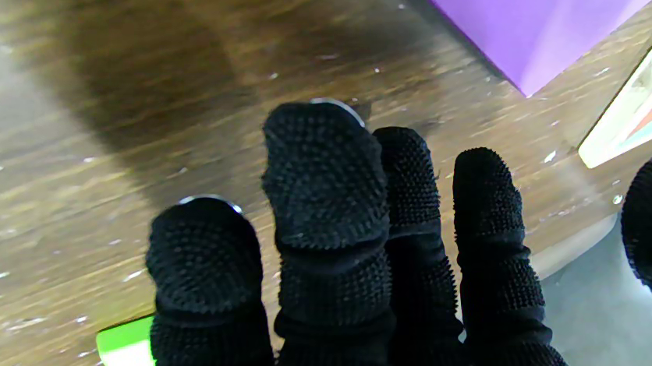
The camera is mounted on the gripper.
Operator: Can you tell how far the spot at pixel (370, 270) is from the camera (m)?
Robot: 0.066 m
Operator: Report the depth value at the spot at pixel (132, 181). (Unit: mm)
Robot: 98 mm
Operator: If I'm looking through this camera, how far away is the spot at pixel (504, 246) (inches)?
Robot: 4.0 in
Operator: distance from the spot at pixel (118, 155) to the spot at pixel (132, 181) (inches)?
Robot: 0.4 in
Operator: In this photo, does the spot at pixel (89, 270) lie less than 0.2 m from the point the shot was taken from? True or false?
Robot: True
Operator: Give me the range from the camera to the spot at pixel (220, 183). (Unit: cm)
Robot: 11.1 cm
